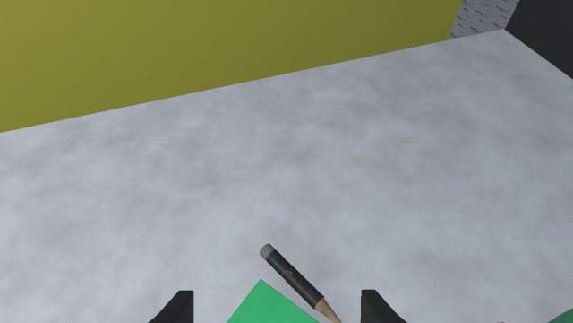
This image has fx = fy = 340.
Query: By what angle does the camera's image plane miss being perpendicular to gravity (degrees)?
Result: 39 degrees
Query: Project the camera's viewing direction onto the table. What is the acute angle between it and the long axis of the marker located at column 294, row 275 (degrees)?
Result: 44 degrees
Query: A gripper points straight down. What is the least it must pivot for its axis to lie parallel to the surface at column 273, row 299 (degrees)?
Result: 90 degrees
